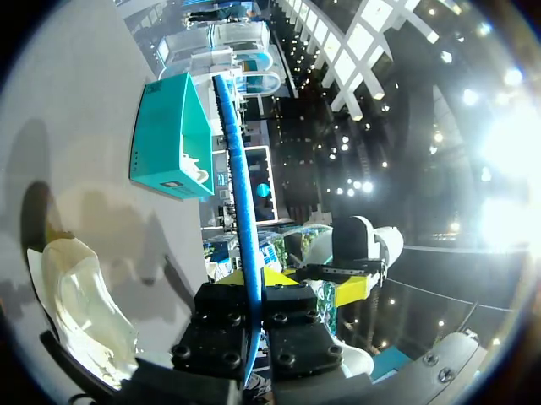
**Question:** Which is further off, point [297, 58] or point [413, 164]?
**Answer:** Point [297, 58].

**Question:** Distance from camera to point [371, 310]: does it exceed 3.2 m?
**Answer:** Yes.

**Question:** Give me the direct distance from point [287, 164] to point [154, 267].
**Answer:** My estimate is 6.33 m.

